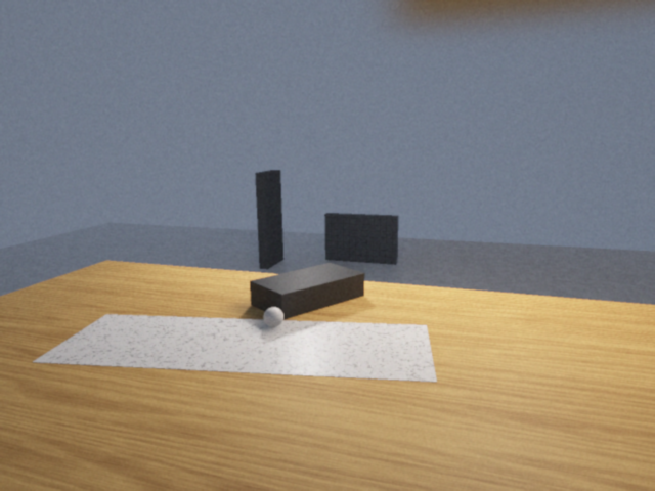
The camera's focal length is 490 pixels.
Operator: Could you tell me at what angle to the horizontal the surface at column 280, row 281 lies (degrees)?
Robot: around 0 deg
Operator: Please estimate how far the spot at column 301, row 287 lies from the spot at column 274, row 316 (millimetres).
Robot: around 107 mm
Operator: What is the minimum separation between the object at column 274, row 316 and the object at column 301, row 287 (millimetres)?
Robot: around 16 mm
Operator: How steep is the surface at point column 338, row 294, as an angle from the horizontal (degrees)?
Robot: around 90 deg
